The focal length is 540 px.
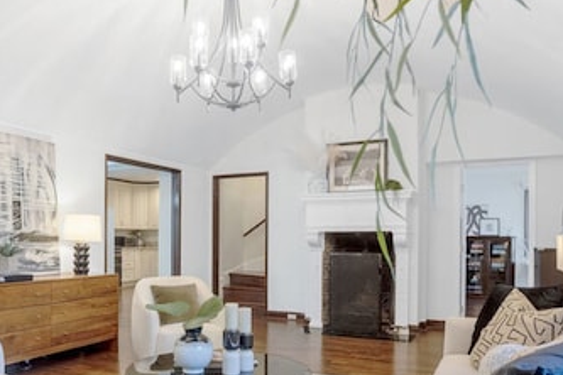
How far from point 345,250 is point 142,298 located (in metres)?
3.08

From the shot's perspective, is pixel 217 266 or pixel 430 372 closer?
pixel 430 372

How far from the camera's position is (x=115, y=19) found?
4.32m

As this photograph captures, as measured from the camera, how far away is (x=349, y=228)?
6596mm

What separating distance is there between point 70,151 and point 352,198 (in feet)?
10.7

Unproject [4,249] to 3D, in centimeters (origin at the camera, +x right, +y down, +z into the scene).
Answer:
(-240, 53, 439)

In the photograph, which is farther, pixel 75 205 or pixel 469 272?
pixel 469 272

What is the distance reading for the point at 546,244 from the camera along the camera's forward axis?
672 centimetres

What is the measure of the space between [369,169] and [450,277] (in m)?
1.73

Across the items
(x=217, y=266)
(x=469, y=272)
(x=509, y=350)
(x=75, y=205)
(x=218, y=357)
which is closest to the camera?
(x=509, y=350)

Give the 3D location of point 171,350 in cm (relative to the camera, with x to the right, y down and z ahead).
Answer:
(-86, 128, 407)

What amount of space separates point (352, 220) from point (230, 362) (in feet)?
12.5

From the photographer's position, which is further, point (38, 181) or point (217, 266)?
point (217, 266)

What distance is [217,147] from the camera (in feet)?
25.3

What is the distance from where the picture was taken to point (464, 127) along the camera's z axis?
22.4ft

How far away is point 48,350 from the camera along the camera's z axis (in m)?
4.32

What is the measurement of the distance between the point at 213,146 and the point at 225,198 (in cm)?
134

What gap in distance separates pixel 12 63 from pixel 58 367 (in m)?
2.54

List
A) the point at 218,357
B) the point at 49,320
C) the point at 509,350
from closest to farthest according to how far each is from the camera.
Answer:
1. the point at 509,350
2. the point at 218,357
3. the point at 49,320

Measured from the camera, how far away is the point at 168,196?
25.0 ft

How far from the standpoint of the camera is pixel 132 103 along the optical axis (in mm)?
5684

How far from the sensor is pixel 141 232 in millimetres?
11327

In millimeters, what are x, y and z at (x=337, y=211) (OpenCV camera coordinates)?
(644, 314, 6667)
